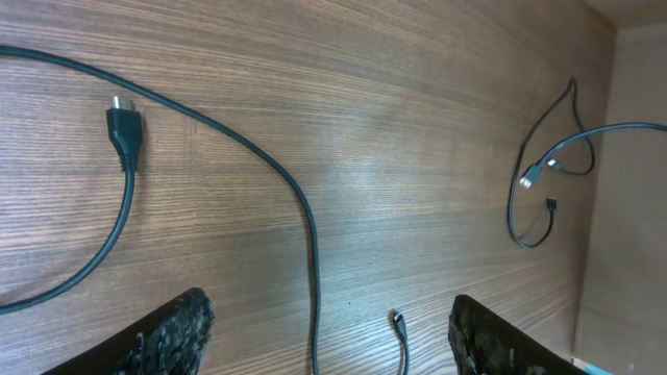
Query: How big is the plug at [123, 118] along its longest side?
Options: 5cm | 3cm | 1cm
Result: 5cm
